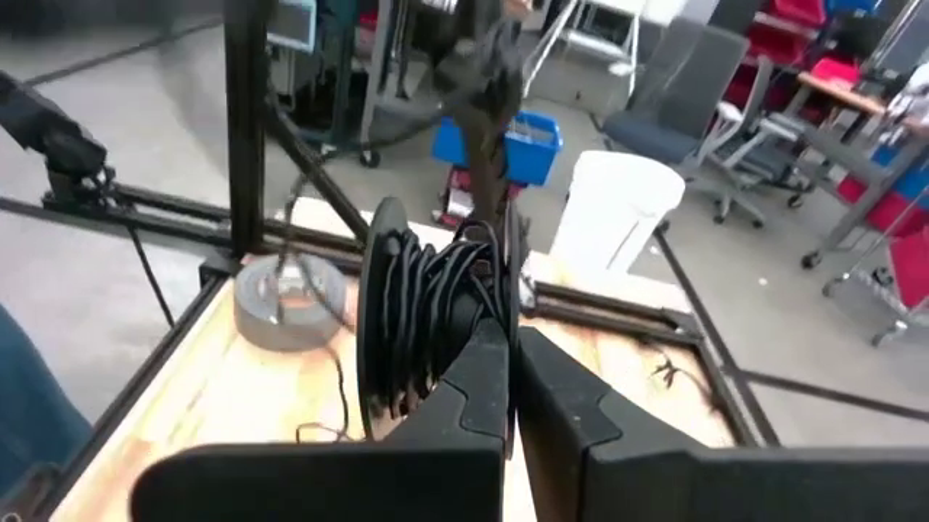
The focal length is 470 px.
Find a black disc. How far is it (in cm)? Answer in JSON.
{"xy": [388, 224], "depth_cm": 12.6}
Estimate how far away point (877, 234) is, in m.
2.899
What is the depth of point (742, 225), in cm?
337.5
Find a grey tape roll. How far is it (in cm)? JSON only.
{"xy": [308, 328], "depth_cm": 55.8}
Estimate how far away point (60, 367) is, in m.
1.262
